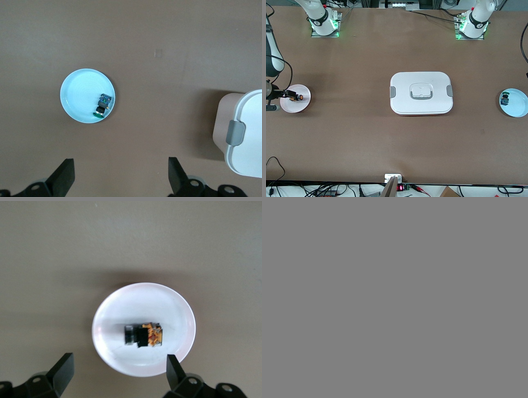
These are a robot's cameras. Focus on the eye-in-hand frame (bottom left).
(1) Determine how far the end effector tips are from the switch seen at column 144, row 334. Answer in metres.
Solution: About 0.115 m from the switch seen at column 144, row 334.
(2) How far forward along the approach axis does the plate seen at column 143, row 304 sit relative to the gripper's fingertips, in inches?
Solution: Still 5.1 in.
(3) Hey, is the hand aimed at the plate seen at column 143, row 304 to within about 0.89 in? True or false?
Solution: False
